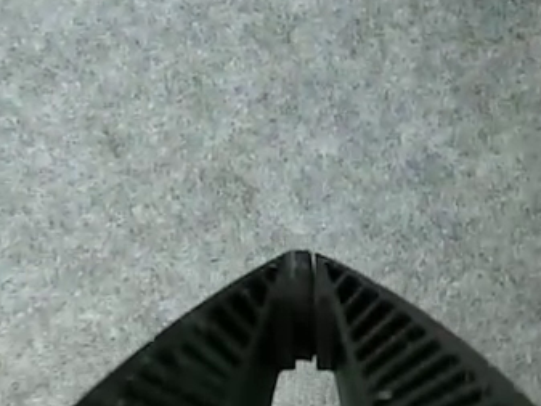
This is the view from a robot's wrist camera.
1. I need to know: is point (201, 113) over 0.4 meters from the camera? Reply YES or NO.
NO
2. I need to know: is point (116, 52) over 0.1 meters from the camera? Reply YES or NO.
YES
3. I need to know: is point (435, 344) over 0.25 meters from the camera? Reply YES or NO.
NO
